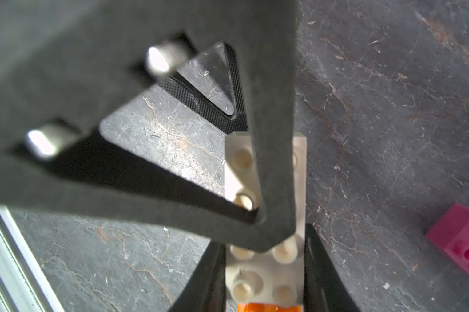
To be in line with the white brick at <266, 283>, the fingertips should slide 0.2 cm right.
